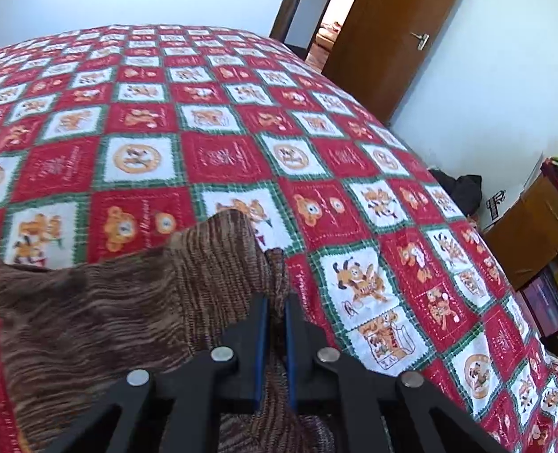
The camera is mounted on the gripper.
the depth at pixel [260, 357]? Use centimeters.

7.6 centimeters

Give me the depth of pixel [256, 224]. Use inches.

10.1 inches

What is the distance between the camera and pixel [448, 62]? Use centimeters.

141.4 centimeters

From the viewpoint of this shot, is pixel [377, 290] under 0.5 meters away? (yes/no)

Yes

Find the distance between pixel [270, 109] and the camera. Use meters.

0.429 meters

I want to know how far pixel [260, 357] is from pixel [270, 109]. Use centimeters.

42.6 centimeters

